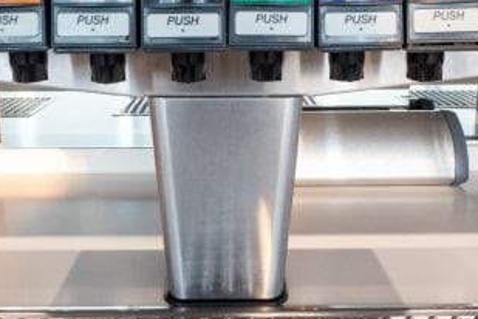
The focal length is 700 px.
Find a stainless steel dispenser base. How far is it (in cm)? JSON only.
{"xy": [226, 194], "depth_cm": 62.7}
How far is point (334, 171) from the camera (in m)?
0.915
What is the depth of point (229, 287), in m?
0.642
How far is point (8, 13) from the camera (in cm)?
55.7
